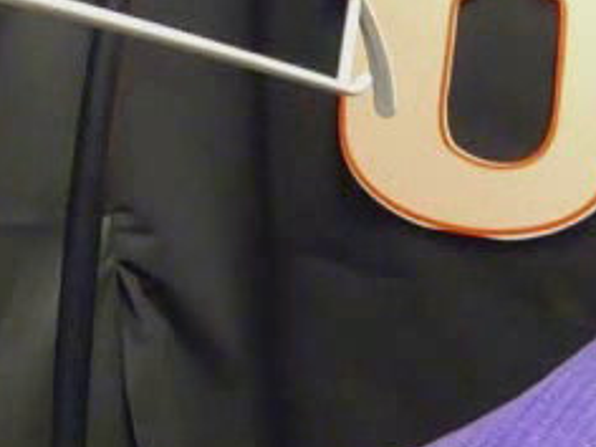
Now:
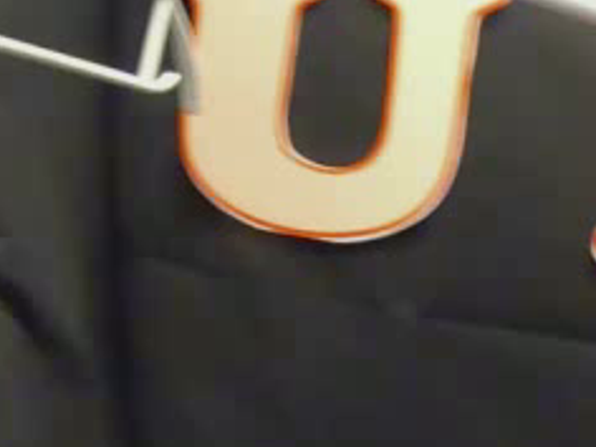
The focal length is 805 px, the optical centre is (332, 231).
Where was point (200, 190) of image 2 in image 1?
[361, 188]
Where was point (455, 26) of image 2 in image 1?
out of view
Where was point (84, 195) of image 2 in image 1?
[235, 194]
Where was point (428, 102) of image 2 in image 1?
out of view
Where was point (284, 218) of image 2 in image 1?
[449, 215]
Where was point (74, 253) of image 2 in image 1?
[225, 252]
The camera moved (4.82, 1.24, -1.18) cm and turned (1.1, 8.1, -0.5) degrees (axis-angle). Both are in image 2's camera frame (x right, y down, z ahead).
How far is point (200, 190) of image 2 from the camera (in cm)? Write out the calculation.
In image 1: (361, 188)
Lens distortion: too large to triangulate
Depth by eye ≈ 80.5 cm
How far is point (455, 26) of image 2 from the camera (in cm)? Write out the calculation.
In image 1: out of view, so can't triangulate
Depth by eye ≈ 70.7 cm
